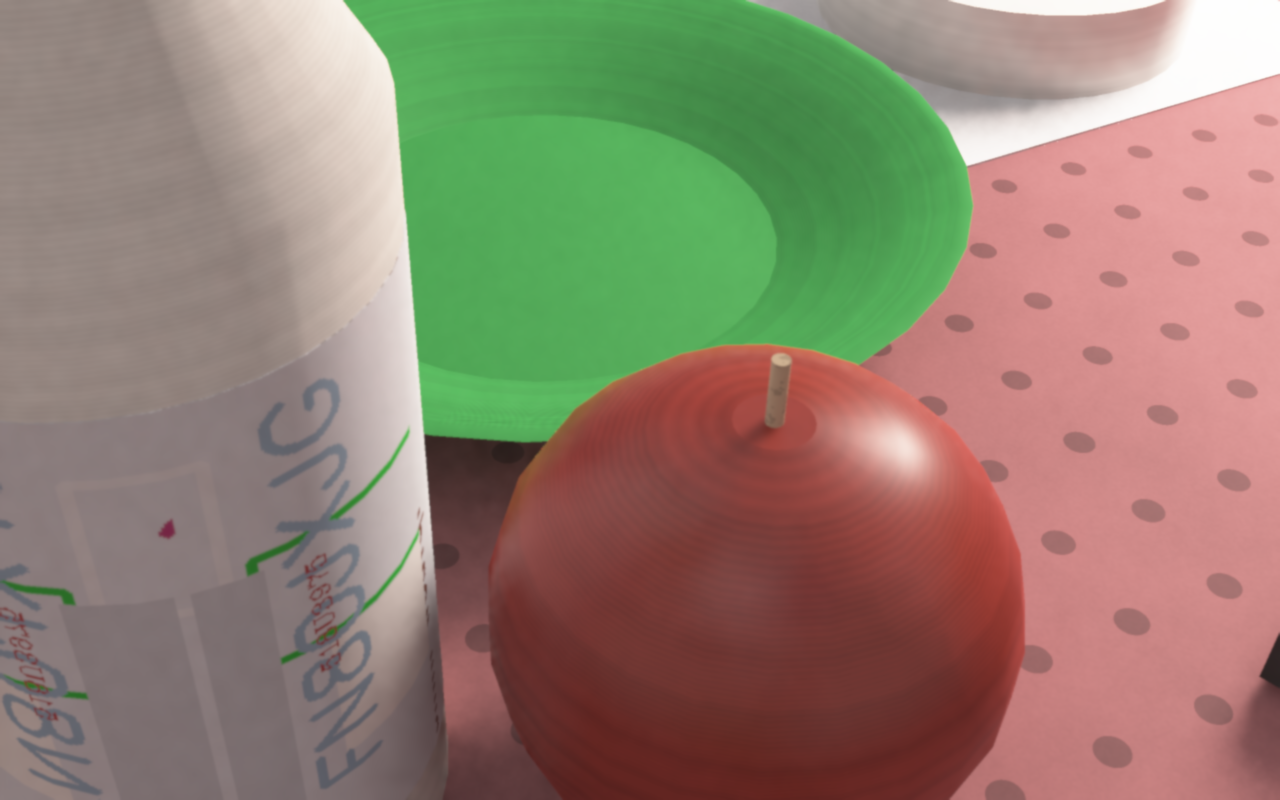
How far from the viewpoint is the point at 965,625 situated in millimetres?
190

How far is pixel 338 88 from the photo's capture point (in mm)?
153

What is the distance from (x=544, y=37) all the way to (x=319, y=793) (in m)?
0.24

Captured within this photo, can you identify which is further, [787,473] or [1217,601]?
[1217,601]

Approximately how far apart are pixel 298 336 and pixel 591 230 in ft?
0.63

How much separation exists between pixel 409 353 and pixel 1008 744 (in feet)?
0.40

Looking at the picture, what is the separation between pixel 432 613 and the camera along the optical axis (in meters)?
0.21

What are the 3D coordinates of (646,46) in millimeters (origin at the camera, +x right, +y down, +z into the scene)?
(2, -90, 388)

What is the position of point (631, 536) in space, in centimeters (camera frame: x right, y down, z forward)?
(-0.1, 1.7, 18.8)

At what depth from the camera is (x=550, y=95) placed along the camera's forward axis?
383 mm

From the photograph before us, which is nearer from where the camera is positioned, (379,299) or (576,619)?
(379,299)

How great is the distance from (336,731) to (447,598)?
72 millimetres

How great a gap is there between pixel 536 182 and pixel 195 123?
22.0 centimetres

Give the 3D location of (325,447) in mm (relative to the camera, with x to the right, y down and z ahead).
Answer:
(-34, 5, 165)

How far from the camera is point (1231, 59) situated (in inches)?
16.67

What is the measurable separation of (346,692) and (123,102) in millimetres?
83

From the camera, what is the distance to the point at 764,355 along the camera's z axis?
21.1cm

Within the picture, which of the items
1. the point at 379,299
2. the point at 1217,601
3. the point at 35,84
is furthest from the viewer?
the point at 1217,601

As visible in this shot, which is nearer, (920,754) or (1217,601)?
(920,754)

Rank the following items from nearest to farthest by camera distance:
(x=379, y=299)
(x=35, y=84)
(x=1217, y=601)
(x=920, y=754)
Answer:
1. (x=35, y=84)
2. (x=379, y=299)
3. (x=920, y=754)
4. (x=1217, y=601)

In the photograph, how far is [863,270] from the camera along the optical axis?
317 mm

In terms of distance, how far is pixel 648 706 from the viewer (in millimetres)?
185

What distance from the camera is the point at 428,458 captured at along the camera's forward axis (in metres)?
0.29
